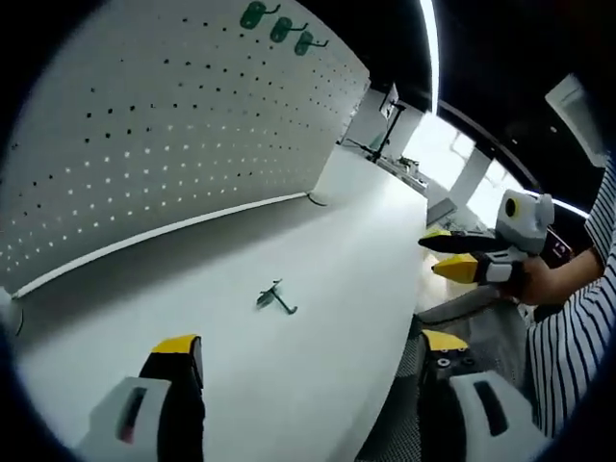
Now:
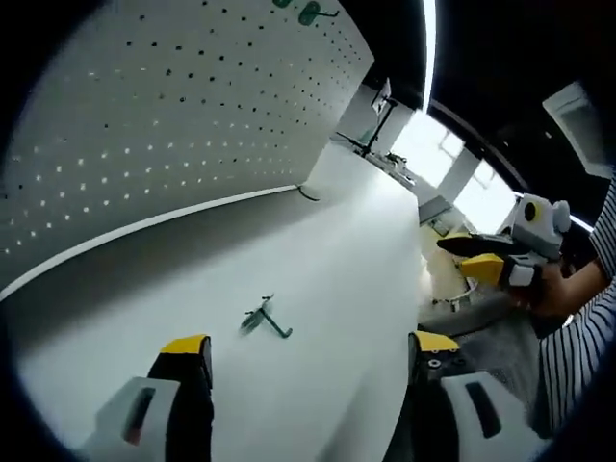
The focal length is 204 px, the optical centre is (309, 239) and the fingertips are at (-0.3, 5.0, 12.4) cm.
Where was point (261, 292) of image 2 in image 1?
[271, 277]
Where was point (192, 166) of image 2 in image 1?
[201, 181]
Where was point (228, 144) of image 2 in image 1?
[233, 160]
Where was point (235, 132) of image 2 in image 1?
[242, 149]
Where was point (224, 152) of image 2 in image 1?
[230, 167]
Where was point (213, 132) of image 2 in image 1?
[218, 150]
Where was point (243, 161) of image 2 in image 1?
[250, 173]
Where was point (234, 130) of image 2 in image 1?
[239, 146]
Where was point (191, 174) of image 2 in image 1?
[199, 188]
